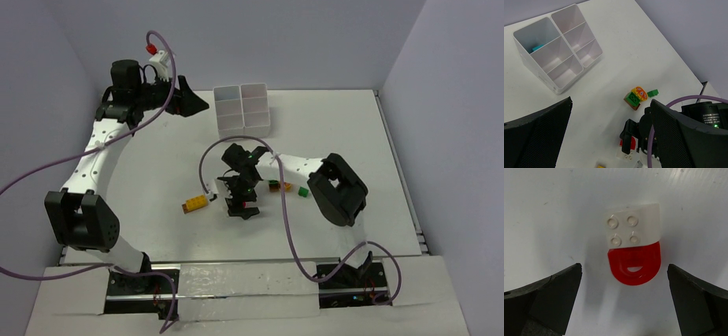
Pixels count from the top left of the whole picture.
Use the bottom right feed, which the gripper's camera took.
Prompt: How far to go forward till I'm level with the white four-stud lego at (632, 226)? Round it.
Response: 1 cm

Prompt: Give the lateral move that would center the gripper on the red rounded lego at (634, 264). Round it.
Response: Right: 1 cm

